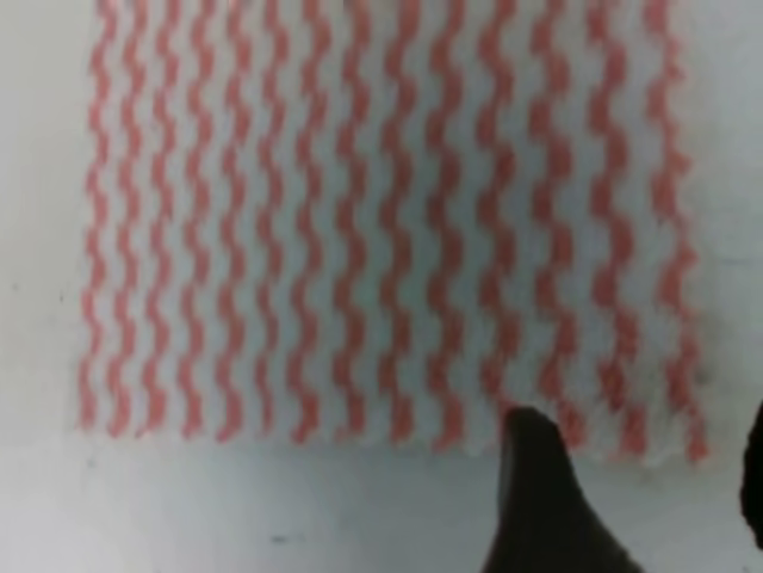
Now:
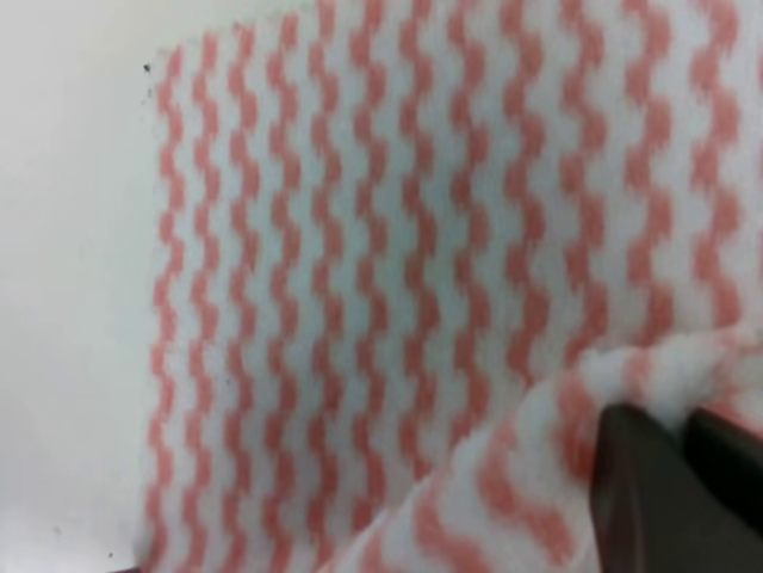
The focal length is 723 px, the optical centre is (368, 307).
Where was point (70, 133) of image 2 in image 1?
out of view
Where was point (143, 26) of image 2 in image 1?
out of view
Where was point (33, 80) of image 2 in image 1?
out of view
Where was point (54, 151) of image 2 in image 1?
out of view
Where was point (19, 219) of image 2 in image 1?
out of view
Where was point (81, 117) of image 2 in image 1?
out of view
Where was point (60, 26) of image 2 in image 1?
out of view
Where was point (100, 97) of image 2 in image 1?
out of view
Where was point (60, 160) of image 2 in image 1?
out of view
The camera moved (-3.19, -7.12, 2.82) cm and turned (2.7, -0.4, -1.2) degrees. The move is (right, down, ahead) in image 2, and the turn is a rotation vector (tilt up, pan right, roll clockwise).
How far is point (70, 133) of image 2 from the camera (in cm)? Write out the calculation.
In image 1: out of view, so can't triangulate
Depth by eye ≈ 25.6 cm
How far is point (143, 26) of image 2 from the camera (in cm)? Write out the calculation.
In image 1: out of view, so can't triangulate
Depth by eye ≈ 24.6 cm
